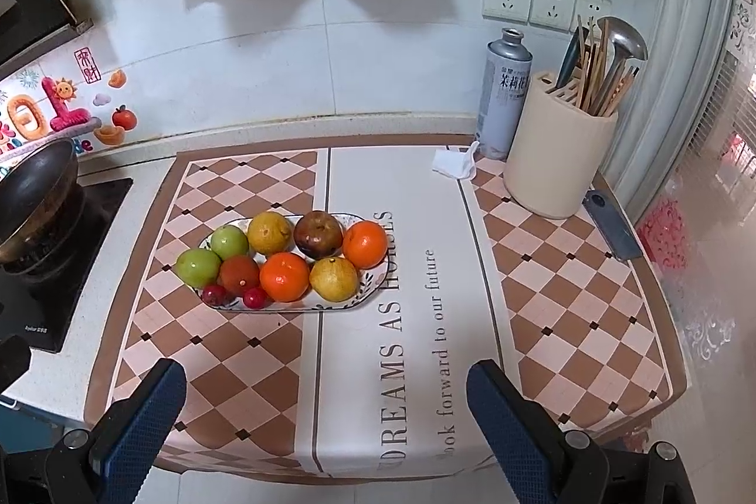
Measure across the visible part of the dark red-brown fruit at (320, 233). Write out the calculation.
Physical span ~ 6.3 cm
Endpoints: (302, 252), (336, 218)
Span in the image = sqrt((336 - 302)**2 + (252 - 218)**2) = 48 px
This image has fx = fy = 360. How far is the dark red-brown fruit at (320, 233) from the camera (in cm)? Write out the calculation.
Distance = focal length * physical span / span in the image = 360 * 6.3 / 48 = 47.2 cm
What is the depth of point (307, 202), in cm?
58.9
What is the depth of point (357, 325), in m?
0.452
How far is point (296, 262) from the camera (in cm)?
45.2
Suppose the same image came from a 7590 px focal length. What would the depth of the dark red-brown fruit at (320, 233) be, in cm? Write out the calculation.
Distance = focal length * physical span / span in the image = 7590 * 6.3 / 48 = 996.2 cm
